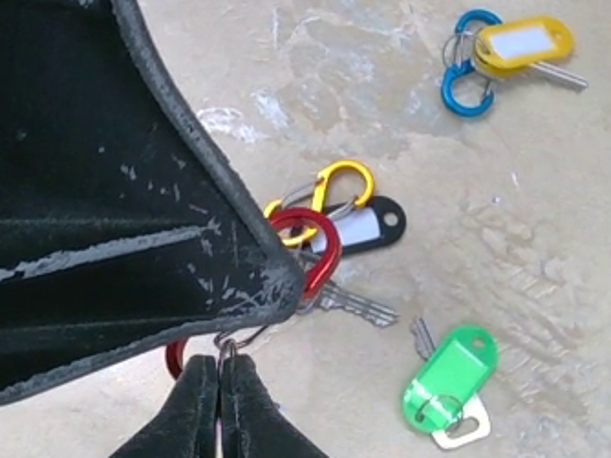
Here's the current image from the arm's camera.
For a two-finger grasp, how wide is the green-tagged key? approx. 0.022 m
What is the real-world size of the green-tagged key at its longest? approx. 0.048 m
